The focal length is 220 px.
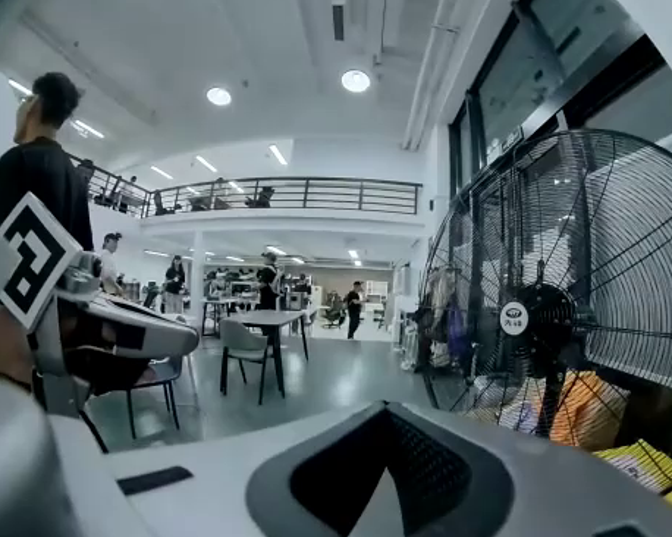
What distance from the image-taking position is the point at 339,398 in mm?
1998

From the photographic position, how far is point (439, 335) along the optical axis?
250.0 cm

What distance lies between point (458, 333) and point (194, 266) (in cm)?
576.6

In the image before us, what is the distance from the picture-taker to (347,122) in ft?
15.75

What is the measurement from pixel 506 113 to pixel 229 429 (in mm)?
4250

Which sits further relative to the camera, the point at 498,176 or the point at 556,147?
the point at 498,176

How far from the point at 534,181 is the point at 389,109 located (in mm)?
3981

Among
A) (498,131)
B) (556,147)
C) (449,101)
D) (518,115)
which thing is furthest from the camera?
(449,101)

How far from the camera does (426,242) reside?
13.745 feet

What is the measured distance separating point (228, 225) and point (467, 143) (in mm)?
5312

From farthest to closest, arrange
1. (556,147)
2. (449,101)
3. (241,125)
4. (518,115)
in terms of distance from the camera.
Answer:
(241,125) → (449,101) → (518,115) → (556,147)

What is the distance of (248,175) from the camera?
5.76 meters

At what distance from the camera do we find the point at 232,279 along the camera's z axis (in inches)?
202.85

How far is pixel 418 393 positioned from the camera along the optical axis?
2.01 m

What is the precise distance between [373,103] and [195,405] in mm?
5758

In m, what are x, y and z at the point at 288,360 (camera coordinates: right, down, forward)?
(-0.751, 1.344, 3.174)

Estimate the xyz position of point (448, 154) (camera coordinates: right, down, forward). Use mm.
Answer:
(2019, -2241, 3660)

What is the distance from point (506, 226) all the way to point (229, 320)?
277.4 centimetres

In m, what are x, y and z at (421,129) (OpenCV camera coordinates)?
(1.707, -3.077, 4.215)

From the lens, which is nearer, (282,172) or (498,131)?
(498,131)

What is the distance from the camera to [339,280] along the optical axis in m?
6.21

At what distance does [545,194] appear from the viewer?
4.247 ft
